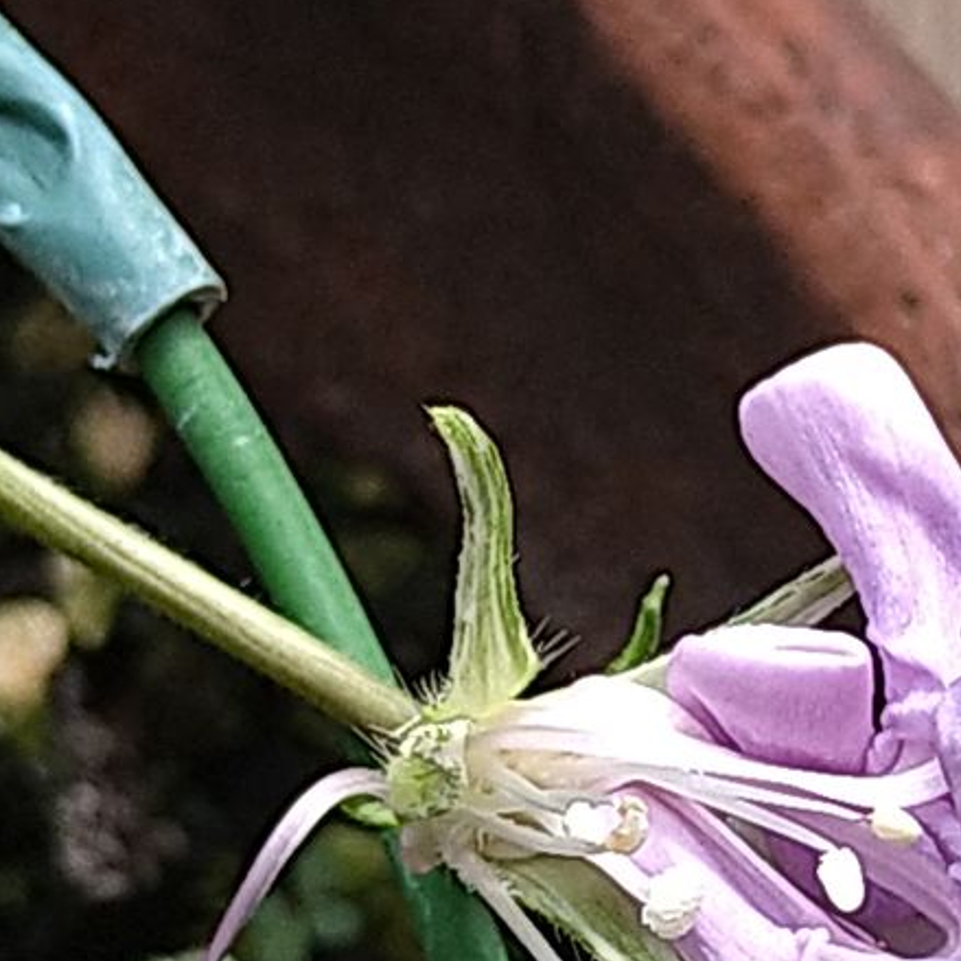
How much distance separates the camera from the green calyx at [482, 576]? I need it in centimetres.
24

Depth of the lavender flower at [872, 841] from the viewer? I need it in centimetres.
23

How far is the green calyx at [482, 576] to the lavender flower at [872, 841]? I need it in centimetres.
3

